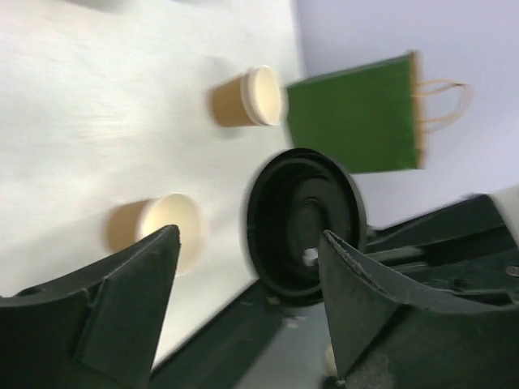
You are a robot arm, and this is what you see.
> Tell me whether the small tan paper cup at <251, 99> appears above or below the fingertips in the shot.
Above.
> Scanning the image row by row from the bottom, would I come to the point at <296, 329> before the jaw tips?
Yes.
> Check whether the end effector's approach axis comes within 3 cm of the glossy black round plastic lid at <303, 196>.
No.
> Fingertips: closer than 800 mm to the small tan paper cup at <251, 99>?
Yes.
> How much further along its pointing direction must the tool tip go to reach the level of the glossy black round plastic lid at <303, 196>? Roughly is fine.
About 2 in.
